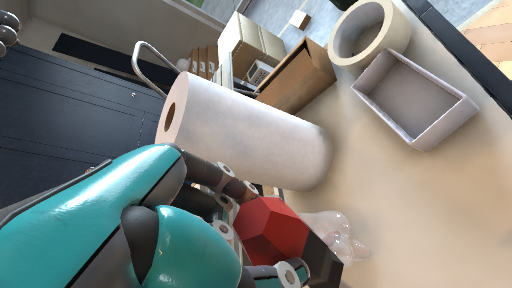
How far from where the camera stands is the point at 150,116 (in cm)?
253.8

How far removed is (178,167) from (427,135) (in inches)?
11.31

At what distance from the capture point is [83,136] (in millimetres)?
2055

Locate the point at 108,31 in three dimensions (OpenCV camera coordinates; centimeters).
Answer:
(-197.2, -150.4, 331.1)

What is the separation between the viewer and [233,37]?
6.338ft

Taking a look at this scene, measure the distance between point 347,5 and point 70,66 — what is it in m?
2.448

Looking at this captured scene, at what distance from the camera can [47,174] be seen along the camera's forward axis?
1770 millimetres

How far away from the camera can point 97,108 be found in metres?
2.259

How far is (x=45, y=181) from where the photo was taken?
5.714 ft

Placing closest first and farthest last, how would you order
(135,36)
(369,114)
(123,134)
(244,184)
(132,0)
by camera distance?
1. (244,184)
2. (369,114)
3. (123,134)
4. (132,0)
5. (135,36)

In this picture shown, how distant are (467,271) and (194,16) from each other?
3.726m

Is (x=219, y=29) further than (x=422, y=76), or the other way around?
(x=219, y=29)

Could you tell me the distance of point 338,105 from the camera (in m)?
0.429

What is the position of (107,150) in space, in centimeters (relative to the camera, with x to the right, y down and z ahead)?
(-125.9, 5.5, 210.0)

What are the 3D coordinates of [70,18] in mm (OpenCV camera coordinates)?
(-2338, -1582, 3121)

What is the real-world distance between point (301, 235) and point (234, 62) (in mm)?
2000

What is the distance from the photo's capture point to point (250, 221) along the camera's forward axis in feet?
0.321

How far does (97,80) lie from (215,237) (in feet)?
9.454

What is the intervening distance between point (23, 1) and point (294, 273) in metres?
4.040

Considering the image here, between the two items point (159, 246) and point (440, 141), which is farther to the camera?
point (440, 141)

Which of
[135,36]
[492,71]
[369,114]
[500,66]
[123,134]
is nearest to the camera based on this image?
[492,71]

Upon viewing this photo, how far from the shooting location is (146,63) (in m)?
3.599

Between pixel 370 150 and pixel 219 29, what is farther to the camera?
pixel 219 29
